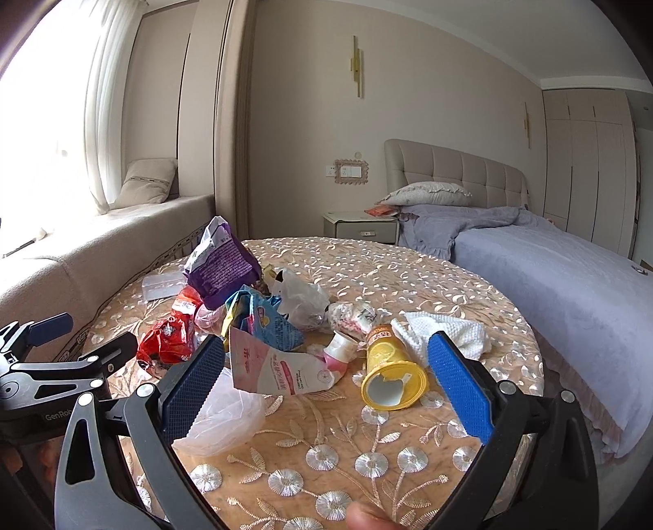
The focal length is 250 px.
camera depth of the spot at 384,475 - 131 mm
the spot at 404,321 camera range - 337 mm
distance from camera to the spot at 192,114 - 1144 mm
Euclidean the spot at 404,321–the spot at 411,455 - 209 mm
measured depth of the spot at 414,155 - 1821 mm
